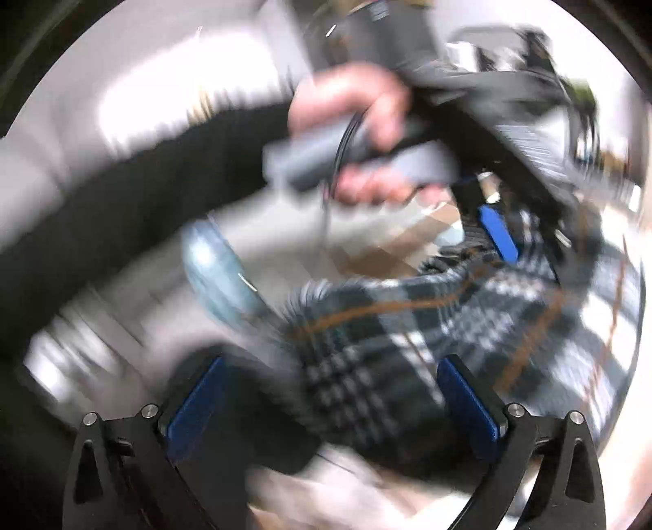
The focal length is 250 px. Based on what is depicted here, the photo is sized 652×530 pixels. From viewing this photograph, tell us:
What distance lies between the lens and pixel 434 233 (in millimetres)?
380

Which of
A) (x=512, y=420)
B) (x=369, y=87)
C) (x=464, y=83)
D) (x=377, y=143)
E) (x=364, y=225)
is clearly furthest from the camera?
(x=364, y=225)

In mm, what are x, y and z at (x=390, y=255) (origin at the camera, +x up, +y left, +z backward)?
(37, -87, -373)

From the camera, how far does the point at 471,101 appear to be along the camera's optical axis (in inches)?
3.11

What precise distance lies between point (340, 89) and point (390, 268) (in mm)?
267

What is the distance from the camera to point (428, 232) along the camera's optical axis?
1.266 ft

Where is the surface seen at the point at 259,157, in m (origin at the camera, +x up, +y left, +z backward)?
(0.086, 0.051, -0.155)

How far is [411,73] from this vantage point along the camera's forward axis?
3.51 inches

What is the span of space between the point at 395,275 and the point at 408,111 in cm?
24.9

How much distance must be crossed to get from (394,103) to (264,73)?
3.234 meters

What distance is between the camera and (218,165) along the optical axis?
16.3 centimetres

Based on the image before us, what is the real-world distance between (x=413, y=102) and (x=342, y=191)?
0.071 metres

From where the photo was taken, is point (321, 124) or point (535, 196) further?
point (321, 124)

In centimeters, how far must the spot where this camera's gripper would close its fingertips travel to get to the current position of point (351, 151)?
11.4

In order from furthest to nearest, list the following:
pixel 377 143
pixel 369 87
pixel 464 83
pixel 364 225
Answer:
pixel 364 225 > pixel 377 143 > pixel 369 87 > pixel 464 83

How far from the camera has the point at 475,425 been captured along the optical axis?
0.065 m

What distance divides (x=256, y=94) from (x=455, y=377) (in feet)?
10.783

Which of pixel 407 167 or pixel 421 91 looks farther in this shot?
pixel 407 167

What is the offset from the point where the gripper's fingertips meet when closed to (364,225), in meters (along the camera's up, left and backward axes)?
(0.124, -0.048, -0.264)

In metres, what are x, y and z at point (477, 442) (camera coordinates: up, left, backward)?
(-0.054, -0.048, -0.061)

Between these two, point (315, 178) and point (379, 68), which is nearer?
point (379, 68)

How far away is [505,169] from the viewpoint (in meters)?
0.089

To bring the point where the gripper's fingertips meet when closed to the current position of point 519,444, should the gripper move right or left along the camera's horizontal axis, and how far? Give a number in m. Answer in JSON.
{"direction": "right", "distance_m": 0.051}

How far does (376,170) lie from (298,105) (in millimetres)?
68

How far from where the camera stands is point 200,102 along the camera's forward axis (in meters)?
2.121

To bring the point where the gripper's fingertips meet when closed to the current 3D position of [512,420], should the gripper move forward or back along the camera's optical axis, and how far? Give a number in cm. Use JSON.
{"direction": "back", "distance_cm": 7.5}

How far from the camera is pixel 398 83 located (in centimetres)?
9.8
